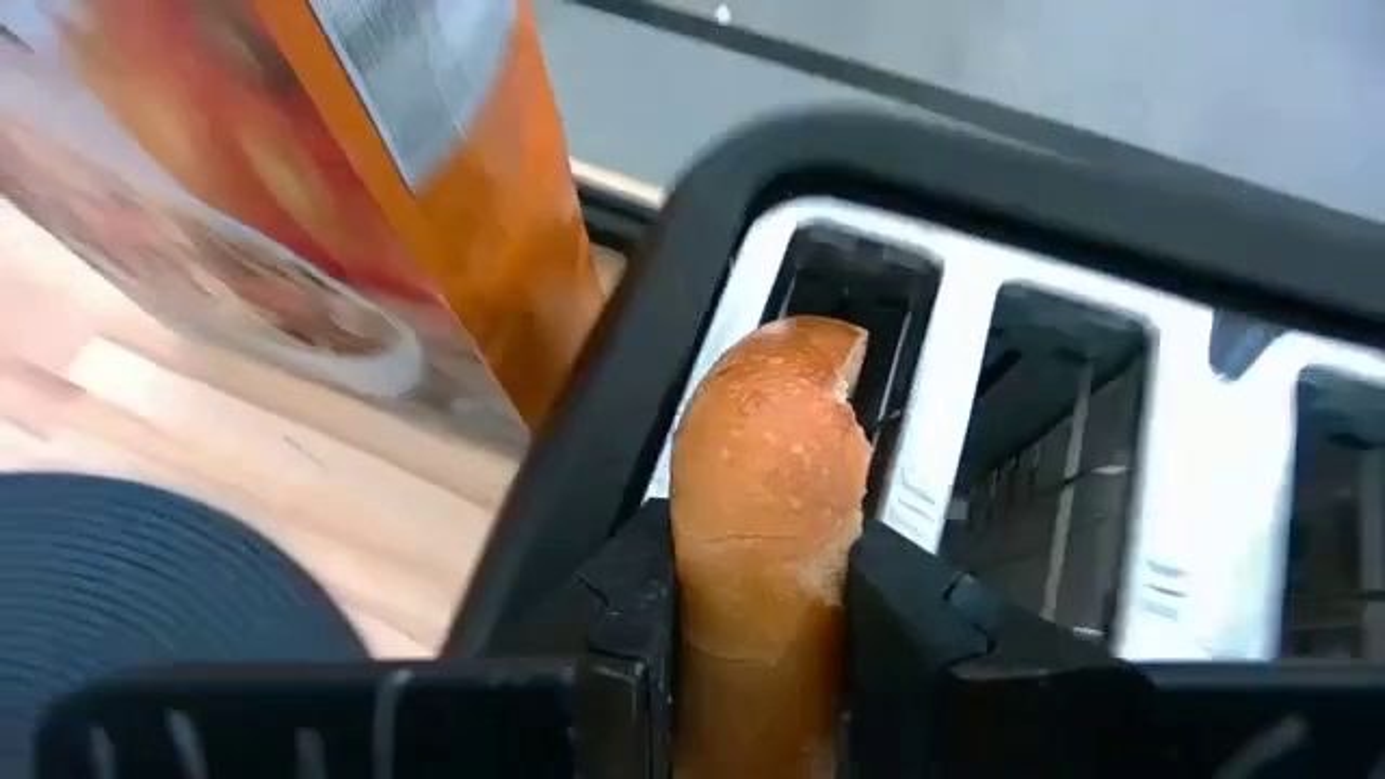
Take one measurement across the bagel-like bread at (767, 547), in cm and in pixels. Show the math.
Real size ≈ 2.1 cm
Endpoints: (676, 547), (849, 547)
Size in pixels = 849 - 676 = 173 px
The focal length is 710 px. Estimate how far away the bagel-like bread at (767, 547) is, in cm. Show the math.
Depth = focal length · real size / size in pixels = 710 · 2.1 / 173 = 8.6 cm
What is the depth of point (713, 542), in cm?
8.2
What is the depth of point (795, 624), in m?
0.08
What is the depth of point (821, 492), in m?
0.08
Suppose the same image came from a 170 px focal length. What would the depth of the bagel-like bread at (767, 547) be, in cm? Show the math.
Depth = focal length · real size / size in pixels = 170 · 2.1 / 173 = 2.1 cm
